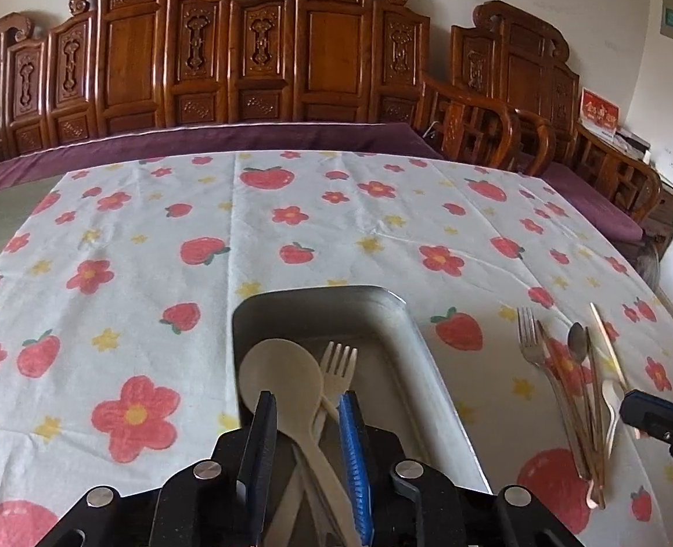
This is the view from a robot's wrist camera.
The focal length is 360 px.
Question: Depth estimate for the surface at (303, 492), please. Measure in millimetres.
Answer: 185

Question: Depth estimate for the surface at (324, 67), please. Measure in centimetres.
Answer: 108.8

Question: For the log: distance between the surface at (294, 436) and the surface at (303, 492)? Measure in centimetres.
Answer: 3.6

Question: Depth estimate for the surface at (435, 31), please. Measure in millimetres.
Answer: 1106

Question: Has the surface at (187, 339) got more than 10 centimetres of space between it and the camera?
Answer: Yes

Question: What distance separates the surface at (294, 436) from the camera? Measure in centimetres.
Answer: 20.2

